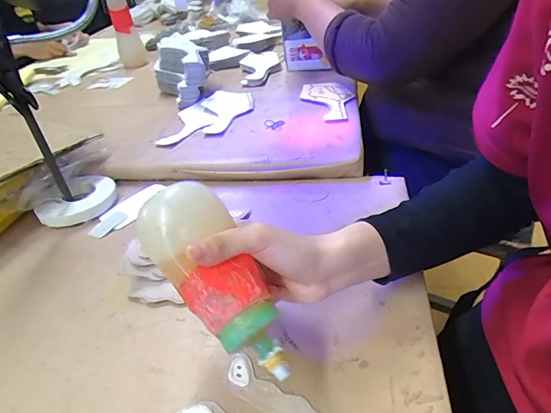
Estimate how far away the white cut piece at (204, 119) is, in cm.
71.7
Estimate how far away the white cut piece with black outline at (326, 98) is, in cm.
71.8
